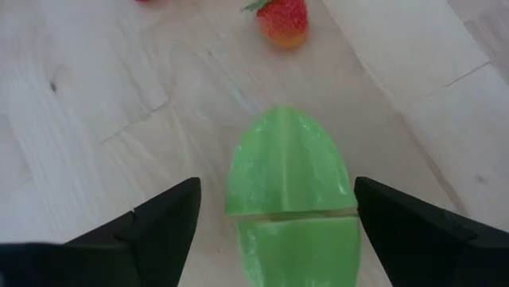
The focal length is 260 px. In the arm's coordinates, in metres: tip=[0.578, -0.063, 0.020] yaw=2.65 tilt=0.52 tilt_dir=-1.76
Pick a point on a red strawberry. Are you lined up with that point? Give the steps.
Red strawberry: at (281, 14)
Where the gripper would land: (280, 190)
Offset right in the image ~ 0.002 m
Offset up in the image ~ 0.079 m
Image right, in the arm's axes = (cos(yaw), sin(yaw)) = (cos(2.65), sin(2.65)) = (-0.882, 0.472)
Image up, in the arm's axes = (-sin(yaw), cos(yaw)) = (-0.472, -0.882)
Move = offset right * image right + offset up * image up = 0.002 * (-0.882, 0.472) + 0.079 * (-0.472, -0.882) = (-0.039, -0.069) m
Goal = tip + move = (0.578, -0.063) + (-0.039, -0.069) = (0.539, -0.132) m
Length of the move = sqrt((-0.039)**2 + (-0.069)**2) = 0.079 m
Lined up (within 0.02 m)? 0.079 >= 0.02, so no
